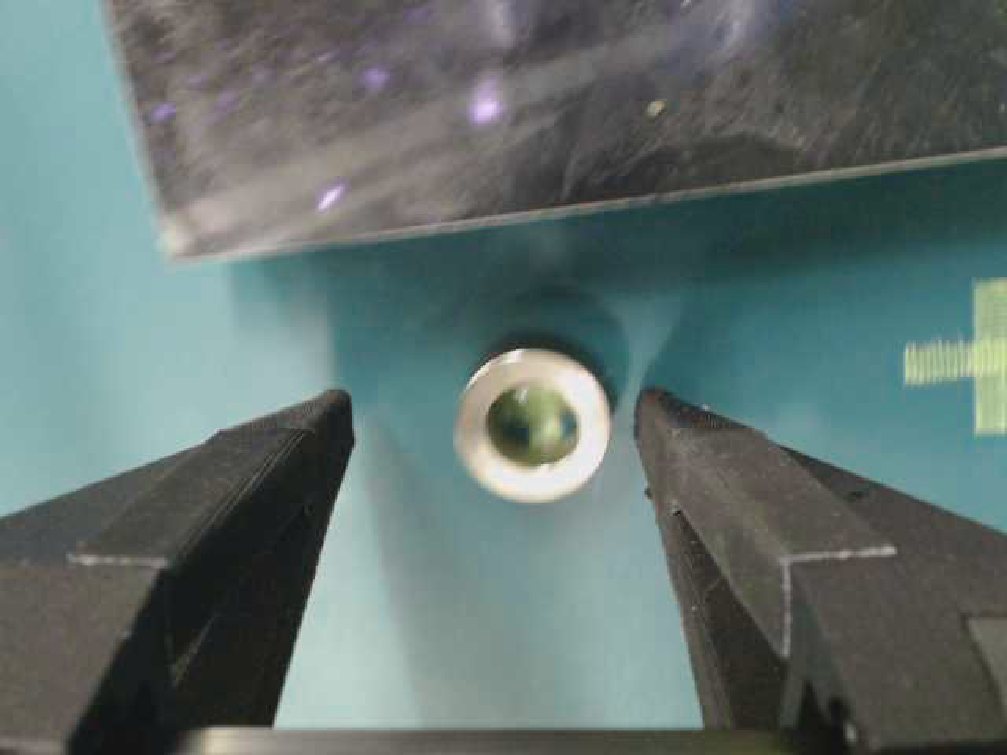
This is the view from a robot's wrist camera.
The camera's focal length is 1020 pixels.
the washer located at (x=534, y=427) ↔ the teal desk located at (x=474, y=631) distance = 1.7 in
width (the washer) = 1.0 in
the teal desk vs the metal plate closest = the metal plate
